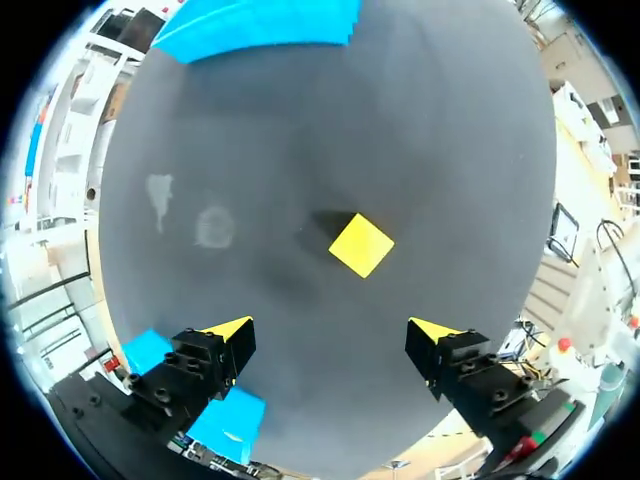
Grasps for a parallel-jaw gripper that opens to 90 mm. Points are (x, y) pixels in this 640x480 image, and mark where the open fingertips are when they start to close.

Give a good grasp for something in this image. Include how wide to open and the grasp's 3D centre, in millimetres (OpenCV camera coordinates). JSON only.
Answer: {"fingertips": [[332, 219], [388, 263]], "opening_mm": 53, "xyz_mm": [23, -2, 153]}

